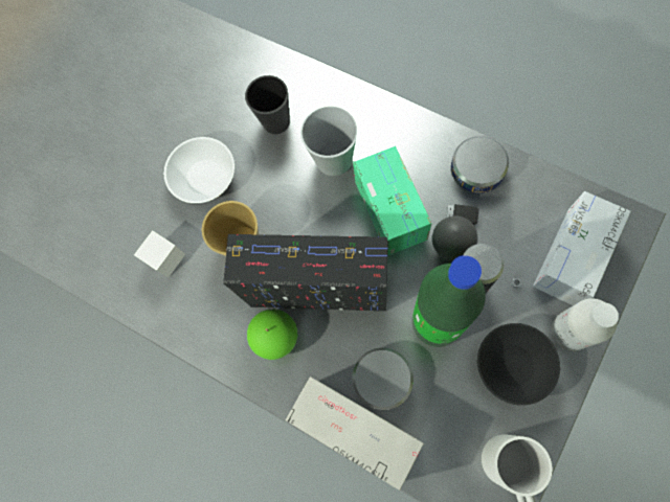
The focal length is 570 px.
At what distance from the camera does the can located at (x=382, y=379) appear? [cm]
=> 79.0
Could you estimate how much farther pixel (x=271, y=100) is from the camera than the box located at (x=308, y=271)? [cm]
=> 22.5
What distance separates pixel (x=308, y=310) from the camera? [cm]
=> 86.2
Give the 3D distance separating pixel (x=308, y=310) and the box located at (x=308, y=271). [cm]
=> 16.2
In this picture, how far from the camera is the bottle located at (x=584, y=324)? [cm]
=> 71.9
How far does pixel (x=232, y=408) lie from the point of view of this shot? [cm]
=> 147.3
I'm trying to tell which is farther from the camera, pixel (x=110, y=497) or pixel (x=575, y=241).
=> pixel (x=110, y=497)
